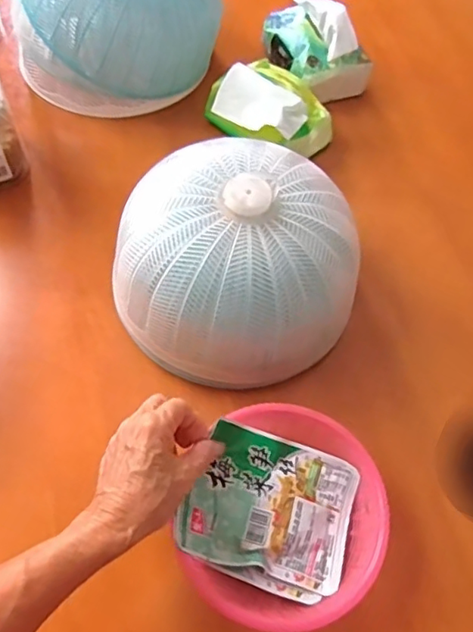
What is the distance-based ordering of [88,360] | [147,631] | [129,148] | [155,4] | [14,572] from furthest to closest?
[129,148]
[155,4]
[88,360]
[147,631]
[14,572]

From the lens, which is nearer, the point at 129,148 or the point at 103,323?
the point at 103,323

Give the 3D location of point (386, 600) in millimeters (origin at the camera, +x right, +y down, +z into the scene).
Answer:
(125, 237, 472)

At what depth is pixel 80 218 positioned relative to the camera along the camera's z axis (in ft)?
2.13

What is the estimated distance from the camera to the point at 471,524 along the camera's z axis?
49.8 centimetres

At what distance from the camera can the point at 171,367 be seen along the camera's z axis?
548 millimetres

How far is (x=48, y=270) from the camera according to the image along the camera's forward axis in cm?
61.6

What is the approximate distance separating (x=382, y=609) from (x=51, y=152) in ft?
1.99

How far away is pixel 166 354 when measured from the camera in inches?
20.86

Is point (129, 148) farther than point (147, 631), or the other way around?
point (129, 148)

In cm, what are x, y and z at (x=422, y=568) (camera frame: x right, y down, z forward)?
(15.9, 21.6, 48.5)

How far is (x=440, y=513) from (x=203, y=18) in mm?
595

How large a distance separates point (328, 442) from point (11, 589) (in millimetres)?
264

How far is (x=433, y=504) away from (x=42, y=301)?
0.43 meters

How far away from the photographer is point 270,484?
47.9 cm

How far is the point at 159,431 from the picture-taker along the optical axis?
0.40m

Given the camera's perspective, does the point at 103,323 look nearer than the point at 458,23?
Yes

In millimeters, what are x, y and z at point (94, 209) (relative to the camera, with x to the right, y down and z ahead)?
(-163, -121, 655)

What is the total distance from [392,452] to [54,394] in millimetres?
324

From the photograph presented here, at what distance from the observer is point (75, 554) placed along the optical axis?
1.153ft

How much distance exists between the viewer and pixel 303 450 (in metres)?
0.50

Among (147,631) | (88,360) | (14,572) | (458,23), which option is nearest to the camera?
(14,572)

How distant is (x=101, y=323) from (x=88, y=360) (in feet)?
0.14
